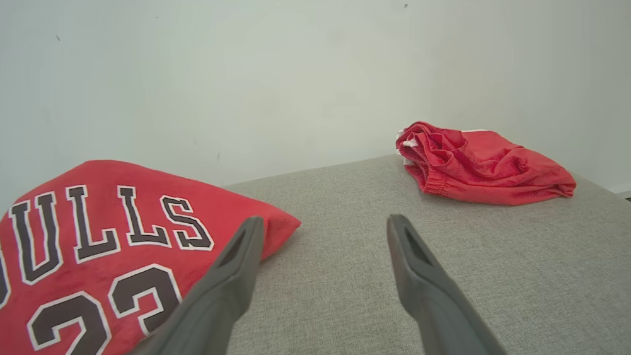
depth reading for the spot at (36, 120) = 55 centimetres
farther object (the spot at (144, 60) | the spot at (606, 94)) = The spot at (606, 94)
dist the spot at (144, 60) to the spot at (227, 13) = 16 centimetres
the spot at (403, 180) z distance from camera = 37 centimetres
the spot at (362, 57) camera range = 54 centimetres
